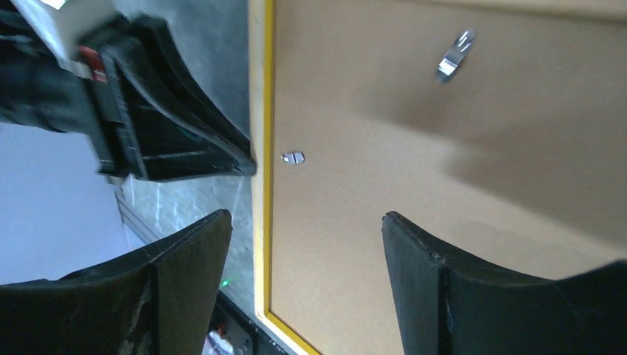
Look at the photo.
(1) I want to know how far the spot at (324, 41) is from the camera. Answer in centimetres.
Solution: Approx. 19.3 centimetres
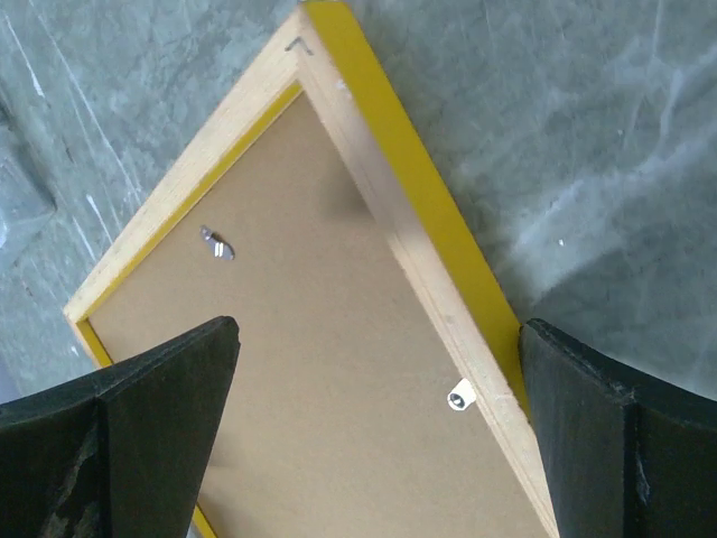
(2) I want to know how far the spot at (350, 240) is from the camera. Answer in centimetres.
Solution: Approx. 17.6 centimetres
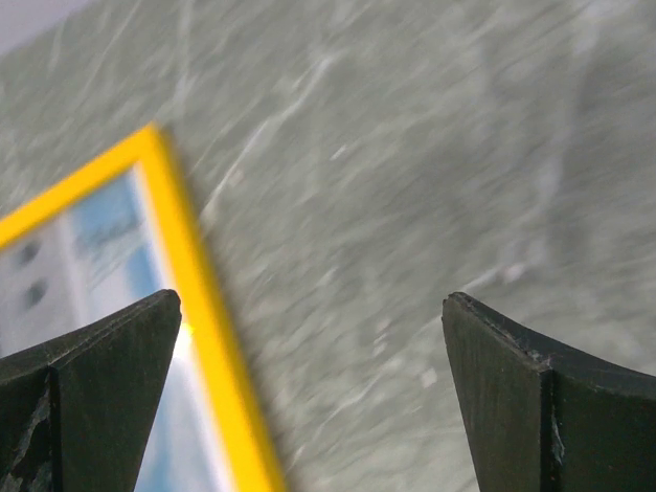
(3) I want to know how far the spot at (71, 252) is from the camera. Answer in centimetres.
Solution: Approx. 35.7 centimetres
